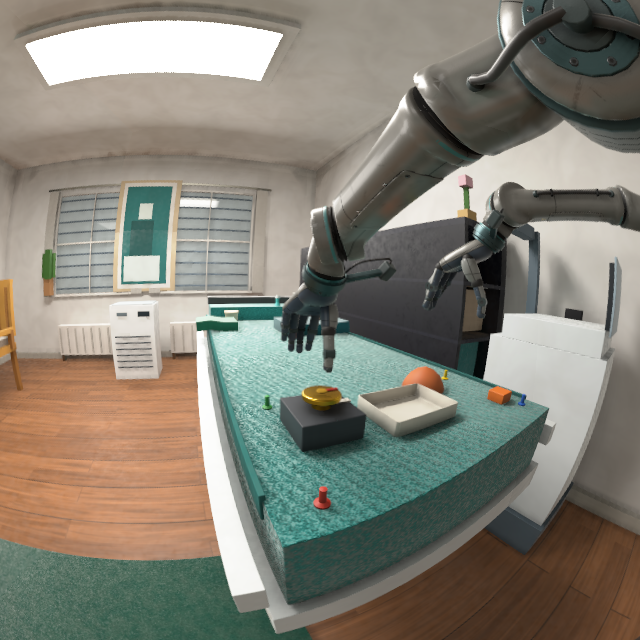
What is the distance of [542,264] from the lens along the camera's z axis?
1.269 m

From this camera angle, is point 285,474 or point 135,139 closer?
point 285,474

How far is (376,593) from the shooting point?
303 millimetres

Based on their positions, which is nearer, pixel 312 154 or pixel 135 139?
pixel 135 139

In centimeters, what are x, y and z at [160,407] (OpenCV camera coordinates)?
(-142.8, 78.3, 211.7)

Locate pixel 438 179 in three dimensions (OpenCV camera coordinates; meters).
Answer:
(0.093, -0.111, 0.186)

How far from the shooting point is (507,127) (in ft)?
0.323

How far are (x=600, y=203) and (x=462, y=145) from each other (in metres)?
0.401

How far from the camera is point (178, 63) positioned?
131.2 centimetres

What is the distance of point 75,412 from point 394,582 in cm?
268.2

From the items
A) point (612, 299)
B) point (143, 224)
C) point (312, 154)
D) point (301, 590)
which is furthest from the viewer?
point (312, 154)

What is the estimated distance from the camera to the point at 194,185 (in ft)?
11.219

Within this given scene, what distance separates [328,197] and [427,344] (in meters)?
3.036

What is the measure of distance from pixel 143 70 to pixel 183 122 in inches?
45.11

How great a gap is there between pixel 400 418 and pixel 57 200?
4.817m

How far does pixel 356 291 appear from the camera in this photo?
7.261 ft

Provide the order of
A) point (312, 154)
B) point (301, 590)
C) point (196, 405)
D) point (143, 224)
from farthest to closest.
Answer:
1. point (312, 154)
2. point (143, 224)
3. point (196, 405)
4. point (301, 590)

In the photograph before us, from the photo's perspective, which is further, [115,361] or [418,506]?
[115,361]

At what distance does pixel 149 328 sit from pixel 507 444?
10.439 feet

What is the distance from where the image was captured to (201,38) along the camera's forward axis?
1095 mm

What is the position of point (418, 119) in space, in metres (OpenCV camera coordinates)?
(0.061, -0.124, 0.133)

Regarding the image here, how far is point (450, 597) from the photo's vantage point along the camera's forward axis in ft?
1.970

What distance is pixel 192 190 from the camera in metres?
3.397
